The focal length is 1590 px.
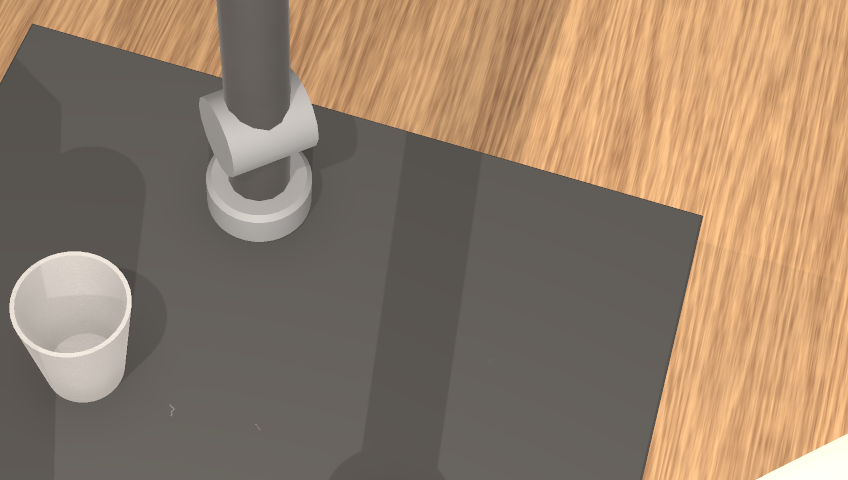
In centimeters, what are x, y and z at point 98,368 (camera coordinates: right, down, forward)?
(-21.4, 8.4, 104.2)

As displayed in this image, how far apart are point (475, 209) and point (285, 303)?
0.538ft

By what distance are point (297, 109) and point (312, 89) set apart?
118.3cm

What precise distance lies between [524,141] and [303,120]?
1179 mm

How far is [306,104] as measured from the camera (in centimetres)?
108.1

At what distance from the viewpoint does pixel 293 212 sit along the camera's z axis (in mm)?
1150

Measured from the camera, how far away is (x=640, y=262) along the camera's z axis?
1189 mm

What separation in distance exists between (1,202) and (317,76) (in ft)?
3.697

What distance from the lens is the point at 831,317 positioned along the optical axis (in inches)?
84.05

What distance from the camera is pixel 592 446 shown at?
3.641 ft

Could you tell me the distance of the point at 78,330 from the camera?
111.3 cm

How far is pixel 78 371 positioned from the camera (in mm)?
1035

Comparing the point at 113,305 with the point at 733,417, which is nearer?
the point at 113,305

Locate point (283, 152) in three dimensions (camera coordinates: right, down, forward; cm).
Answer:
(-9.7, -6.0, 109.1)

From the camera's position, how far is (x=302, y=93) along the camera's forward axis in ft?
3.548

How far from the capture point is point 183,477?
42.26 inches

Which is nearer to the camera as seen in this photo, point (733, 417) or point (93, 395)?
point (93, 395)

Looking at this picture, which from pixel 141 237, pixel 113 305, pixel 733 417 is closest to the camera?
pixel 113 305

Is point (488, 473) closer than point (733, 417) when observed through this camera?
Yes

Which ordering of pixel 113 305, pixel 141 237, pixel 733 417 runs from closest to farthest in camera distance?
pixel 113 305, pixel 141 237, pixel 733 417

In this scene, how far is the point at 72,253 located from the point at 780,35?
1.564 m

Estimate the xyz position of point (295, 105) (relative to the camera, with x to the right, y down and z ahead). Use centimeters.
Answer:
(-8.7, -9.1, 107.9)

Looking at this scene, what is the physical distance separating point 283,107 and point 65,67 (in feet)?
0.834
